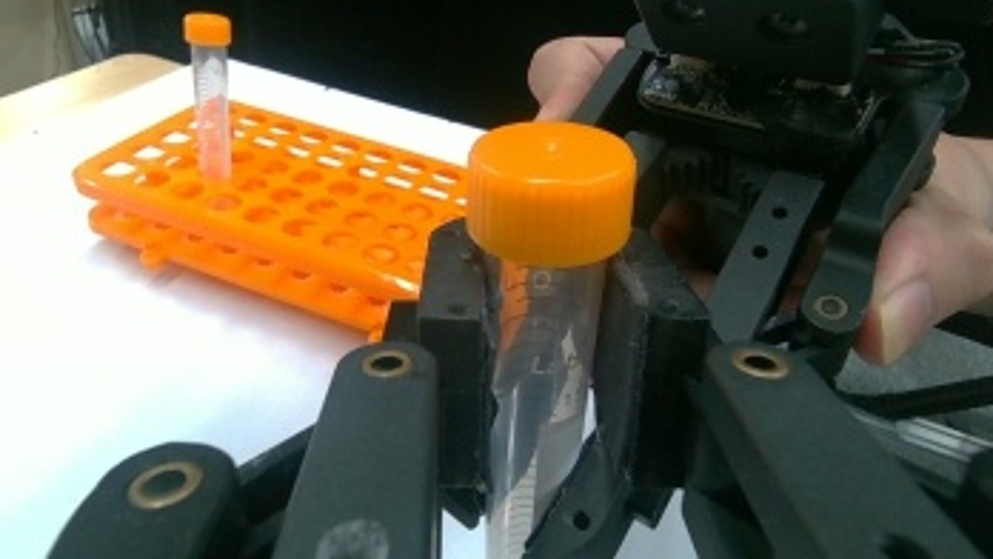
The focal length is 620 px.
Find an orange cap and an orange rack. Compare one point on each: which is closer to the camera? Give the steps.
Orange cap: pixel (552, 166), depth ≈ 7.9 cm
Orange rack: pixel (309, 229), depth ≈ 31.5 cm
Depths: 7.9 < 31.5
Closer to the camera: orange cap
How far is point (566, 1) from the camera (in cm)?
98.5
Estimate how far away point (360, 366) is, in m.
0.07
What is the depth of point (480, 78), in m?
1.12
